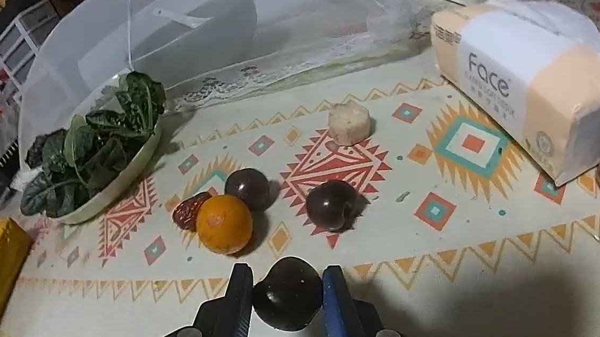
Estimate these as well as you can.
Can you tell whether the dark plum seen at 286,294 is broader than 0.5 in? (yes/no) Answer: yes
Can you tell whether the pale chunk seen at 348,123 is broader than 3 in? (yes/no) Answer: no
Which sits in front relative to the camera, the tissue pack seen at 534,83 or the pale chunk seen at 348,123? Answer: The tissue pack, it seems.
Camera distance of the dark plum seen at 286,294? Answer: 11.4 cm, roughly.
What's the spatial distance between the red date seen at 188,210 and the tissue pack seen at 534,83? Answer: My estimate is 21.5 cm.
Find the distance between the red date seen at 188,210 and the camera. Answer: It's about 20.8 cm away.
